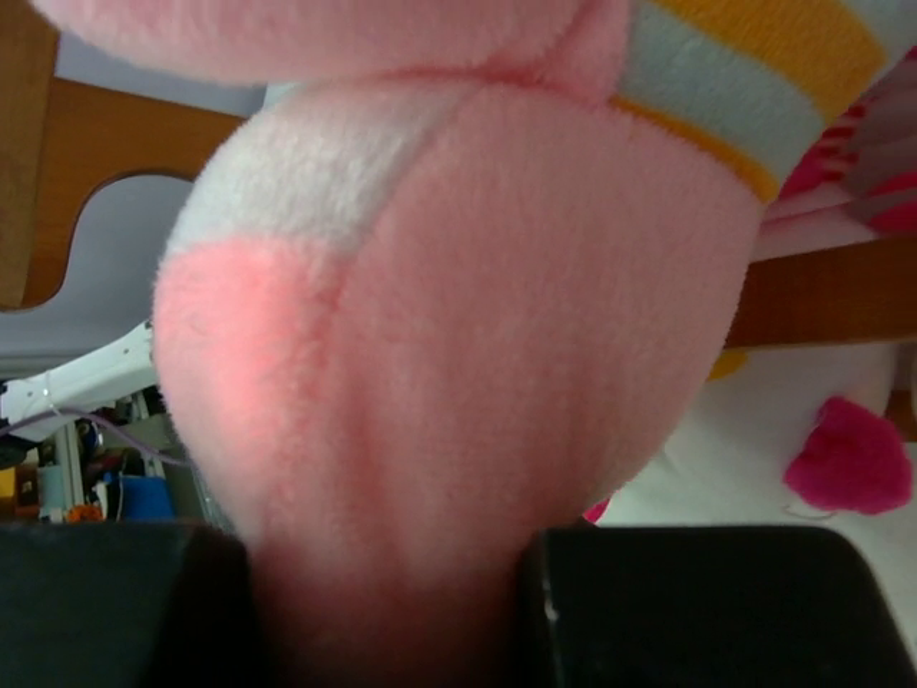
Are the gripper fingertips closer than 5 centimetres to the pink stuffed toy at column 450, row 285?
nope
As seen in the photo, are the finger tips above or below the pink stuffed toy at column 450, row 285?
below
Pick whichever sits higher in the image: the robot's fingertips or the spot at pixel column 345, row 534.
the robot's fingertips
